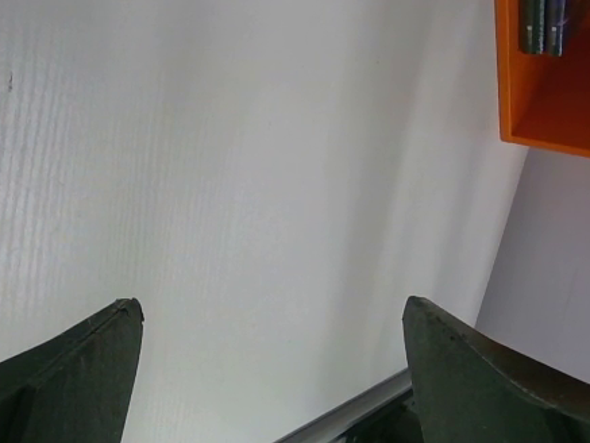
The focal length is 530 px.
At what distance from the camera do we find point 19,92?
209 millimetres

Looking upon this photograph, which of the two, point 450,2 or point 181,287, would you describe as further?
point 450,2

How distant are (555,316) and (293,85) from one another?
0.669m

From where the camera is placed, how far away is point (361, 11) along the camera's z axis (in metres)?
0.377

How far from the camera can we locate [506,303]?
2.836 feet

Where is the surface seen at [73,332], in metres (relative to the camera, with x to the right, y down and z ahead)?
(-0.048, 0.024, 0.110)

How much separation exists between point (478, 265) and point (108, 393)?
72.8cm

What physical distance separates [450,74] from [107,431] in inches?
19.02

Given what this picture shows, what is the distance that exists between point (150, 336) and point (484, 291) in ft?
2.168

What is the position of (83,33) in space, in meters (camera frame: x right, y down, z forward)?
(-0.091, -0.081, 0.224)

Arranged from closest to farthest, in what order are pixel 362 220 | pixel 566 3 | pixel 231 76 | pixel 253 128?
pixel 231 76 < pixel 253 128 < pixel 362 220 < pixel 566 3

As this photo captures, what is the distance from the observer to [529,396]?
0.262 feet

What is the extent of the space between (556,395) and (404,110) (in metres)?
0.409

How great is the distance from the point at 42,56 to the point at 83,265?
99 mm

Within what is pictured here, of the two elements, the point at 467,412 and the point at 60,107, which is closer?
the point at 467,412

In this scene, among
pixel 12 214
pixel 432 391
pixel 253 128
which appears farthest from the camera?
pixel 253 128

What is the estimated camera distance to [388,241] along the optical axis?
519 millimetres

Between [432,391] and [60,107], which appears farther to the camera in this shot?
[60,107]

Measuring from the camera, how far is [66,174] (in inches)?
9.26

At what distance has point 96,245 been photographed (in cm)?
25.8

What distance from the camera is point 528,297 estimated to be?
0.844 m

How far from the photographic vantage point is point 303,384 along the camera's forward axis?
46.8 centimetres

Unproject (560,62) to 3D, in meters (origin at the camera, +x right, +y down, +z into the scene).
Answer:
(0.354, -0.211, 0.726)
